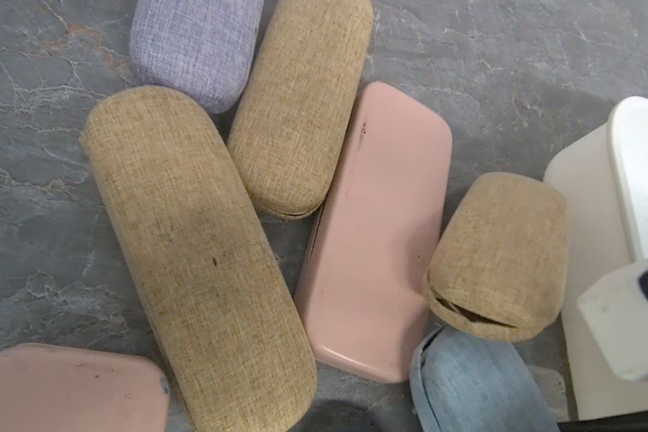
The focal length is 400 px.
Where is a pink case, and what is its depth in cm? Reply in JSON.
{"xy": [362, 308], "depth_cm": 20.6}
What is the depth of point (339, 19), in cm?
24.3
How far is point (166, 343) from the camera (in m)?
0.166
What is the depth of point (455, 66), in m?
0.327
